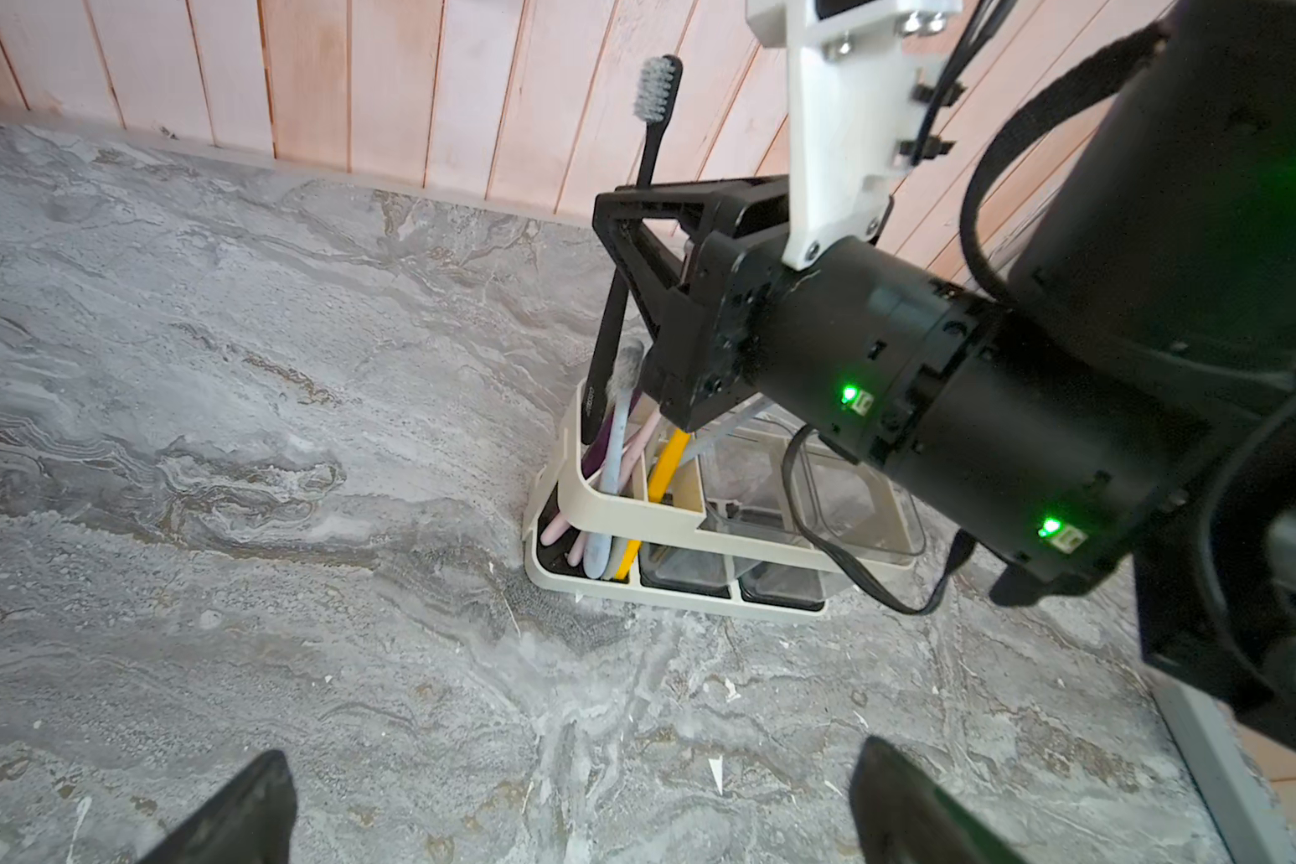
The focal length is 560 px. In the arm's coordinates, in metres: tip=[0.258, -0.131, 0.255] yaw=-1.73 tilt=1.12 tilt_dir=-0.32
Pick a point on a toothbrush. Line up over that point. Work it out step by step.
Toothbrush: at (655, 90)
Going straight down, the gripper lands at: (429, 842)
Gap right in the image ≈ 0.025 m
Gap up in the image ≈ 0.197 m
Image right, in the arm's axes = (cos(yaw), sin(yaw)) = (cos(-1.73), sin(-1.73)) = (-0.159, -0.987)
Image up, in the arm's axes = (-sin(yaw), cos(yaw)) = (0.987, -0.159)
Move = gap right × image right + gap up × image up = 0.025 × (-0.159, -0.987) + 0.197 × (0.987, -0.159) = (0.190, -0.056) m
New position = tip + move = (0.258, -0.131) + (0.190, -0.056) = (0.448, -0.187) m
Distance to move = √(0.190² + (-0.056)²) = 0.198 m
Lined up before moving (within 0.02 m)? 0.198 ≥ 0.02, so no
